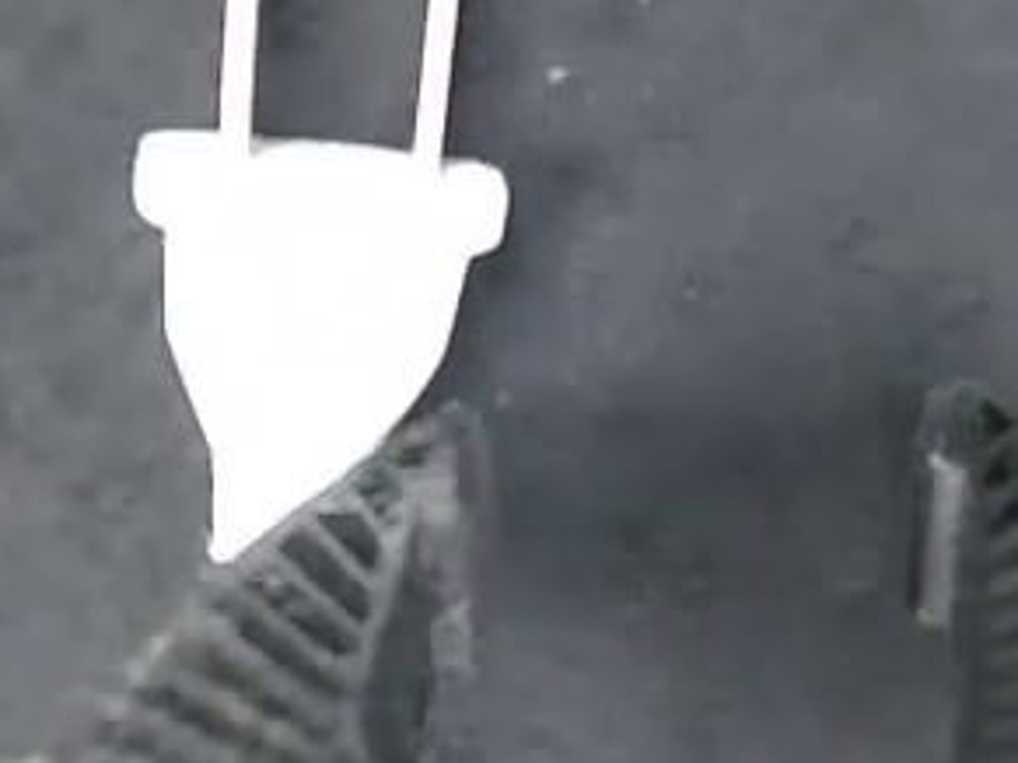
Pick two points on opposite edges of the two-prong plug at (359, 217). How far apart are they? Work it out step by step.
Physical size ≈ 2.4 cm
Opposite edges: (164, 259), (506, 187)
Apparent size = √((506 - 164)² + (259 - 187)²) = 349 px
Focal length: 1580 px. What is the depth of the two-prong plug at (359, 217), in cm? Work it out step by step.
Depth = focal length · physical size / apparent size = 1580 · 2.4 / 349 = 10.9 cm
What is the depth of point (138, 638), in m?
0.13
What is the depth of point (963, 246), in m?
0.12
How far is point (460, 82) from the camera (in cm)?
11.1
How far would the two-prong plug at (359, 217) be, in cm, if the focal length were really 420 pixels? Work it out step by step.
Depth = focal length · physical size / apparent size = 420 · 2.4 / 349 = 2.9 cm
